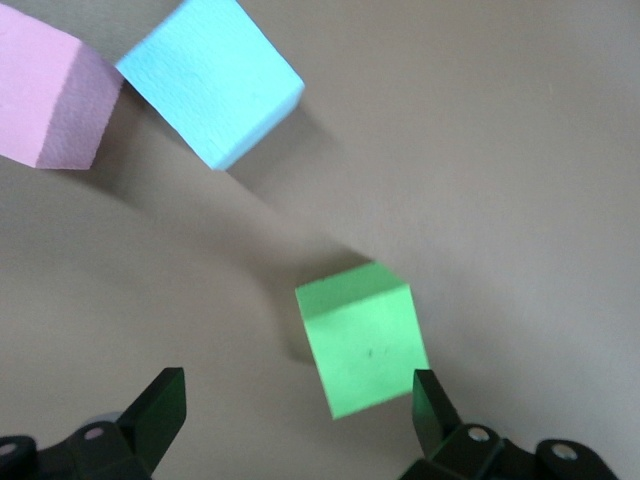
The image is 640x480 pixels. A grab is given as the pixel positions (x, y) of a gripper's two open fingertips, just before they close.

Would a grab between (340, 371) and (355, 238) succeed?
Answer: No

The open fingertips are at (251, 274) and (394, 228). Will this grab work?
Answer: No

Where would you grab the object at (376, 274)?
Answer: [[294, 352], [419, 310]]

